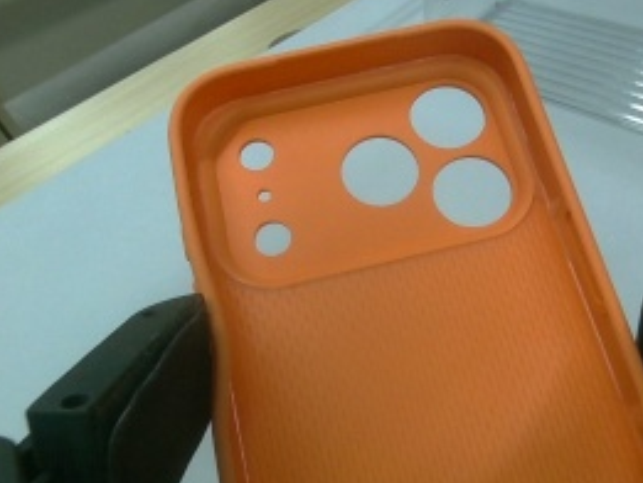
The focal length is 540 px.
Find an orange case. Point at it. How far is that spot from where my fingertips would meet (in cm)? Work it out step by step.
Where the fingertips would meet: pixel (416, 326), depth ~ 11.4 cm
Orange case: pixel (439, 432), depth ~ 8.8 cm
Forward = object depth - fingertip depth = 8.8 - 11.4 = -2.6 cm
Right of the fingertips ~ 0.2 cm
Down from the fingertips ~ 1.6 cm
Distance = sqrt(forward**2 + right**2 + down**2) = sqrt((-2.6)**2 + 0.2**2 + 1.6**2) = 3.1 cm
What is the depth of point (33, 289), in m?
0.245
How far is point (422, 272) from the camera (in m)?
0.097
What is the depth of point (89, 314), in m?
0.232
